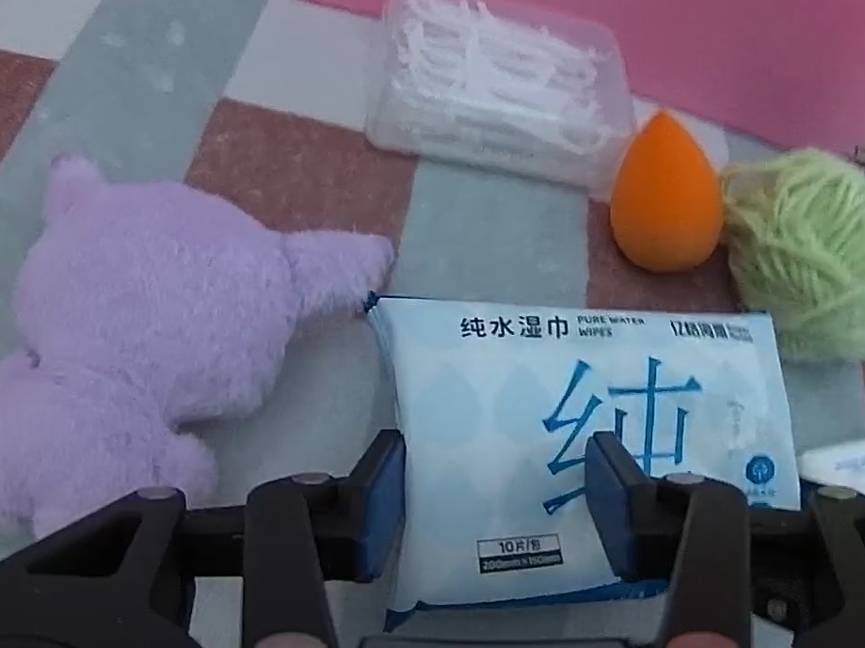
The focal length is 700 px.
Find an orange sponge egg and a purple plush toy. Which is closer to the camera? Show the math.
Orange sponge egg: pixel (664, 194), depth: about 22.0 cm
Purple plush toy: pixel (146, 324), depth: about 14.4 cm
Compare the depths: 14.4 < 22.0
Answer: purple plush toy
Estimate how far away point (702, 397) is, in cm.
17.2
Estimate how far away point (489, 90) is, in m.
0.225
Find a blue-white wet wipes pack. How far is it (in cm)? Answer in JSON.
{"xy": [580, 418], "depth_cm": 16.3}
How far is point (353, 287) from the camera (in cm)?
18.2
